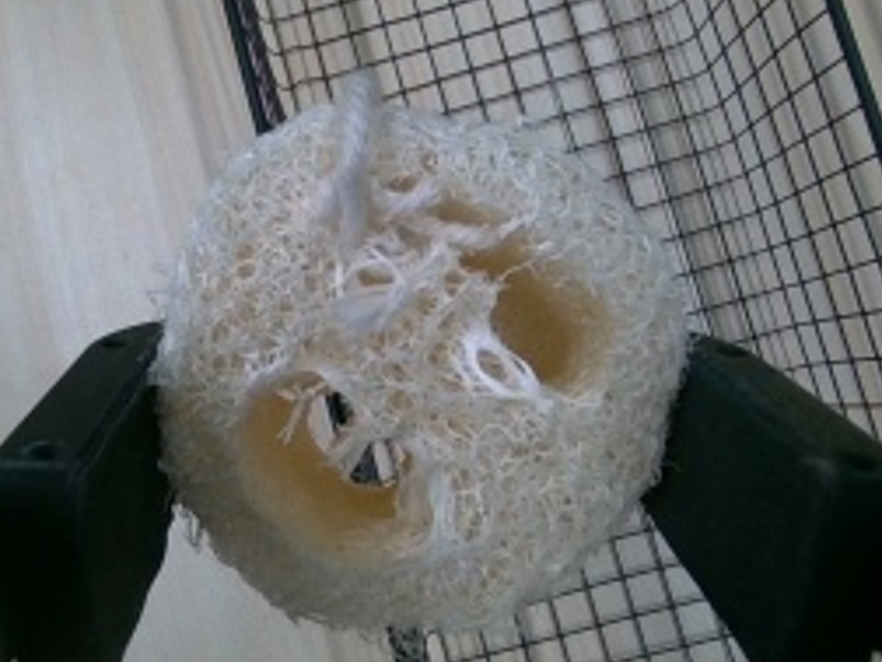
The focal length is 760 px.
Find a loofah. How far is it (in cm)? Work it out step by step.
Position in the image: (425, 274)
Edge pixels: (334, 624), (496, 128)
Size in the image = sqrt((496 - 334)^2 + (624 - 128)^2) = 522 px
Real size: about 5.1 cm
Depth = focal length * real size / size in the image = 760 * 5.1 / 522 = 7.4 cm
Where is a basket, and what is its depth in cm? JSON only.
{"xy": [621, 19], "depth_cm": 26.6}
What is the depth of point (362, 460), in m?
0.077
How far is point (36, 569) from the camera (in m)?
0.067
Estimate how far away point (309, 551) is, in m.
0.074
